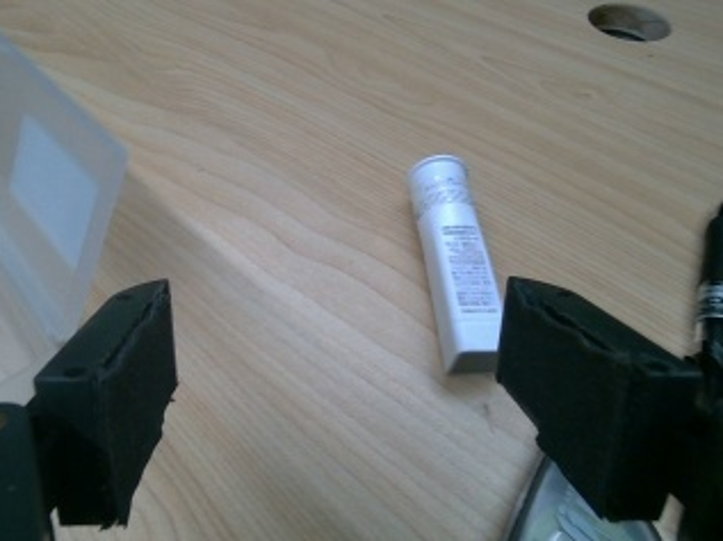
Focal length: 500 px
1. What's the grasp width for the white tube? No need to be exact. Tell me briefly.
The true width of the white tube is 22 millimeters.
